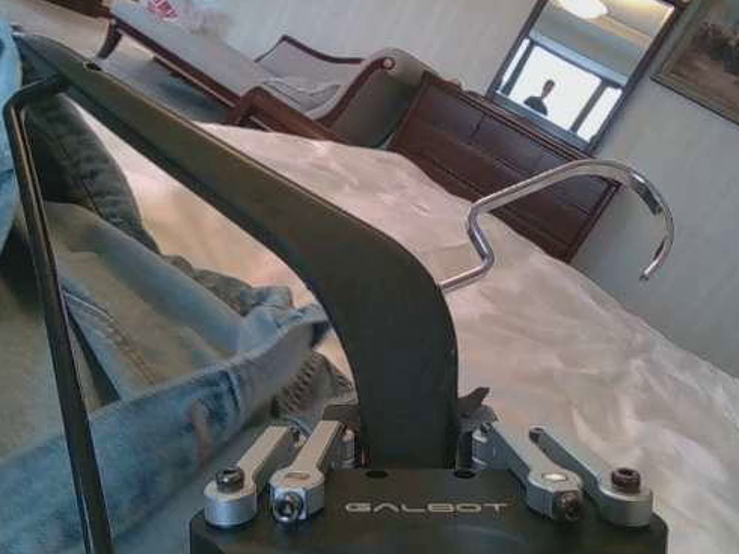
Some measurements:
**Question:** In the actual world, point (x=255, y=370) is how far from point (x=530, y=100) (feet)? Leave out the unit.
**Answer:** 11.2

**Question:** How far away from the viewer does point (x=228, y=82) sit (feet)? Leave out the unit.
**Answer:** 10.9

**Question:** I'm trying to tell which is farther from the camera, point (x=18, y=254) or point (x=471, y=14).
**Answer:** point (x=471, y=14)

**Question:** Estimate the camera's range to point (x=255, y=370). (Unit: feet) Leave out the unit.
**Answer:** 0.9

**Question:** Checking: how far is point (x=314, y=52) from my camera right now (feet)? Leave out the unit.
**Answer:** 12.5

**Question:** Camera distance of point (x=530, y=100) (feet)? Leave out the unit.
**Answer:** 11.0

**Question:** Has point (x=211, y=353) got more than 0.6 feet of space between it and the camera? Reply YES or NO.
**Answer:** YES

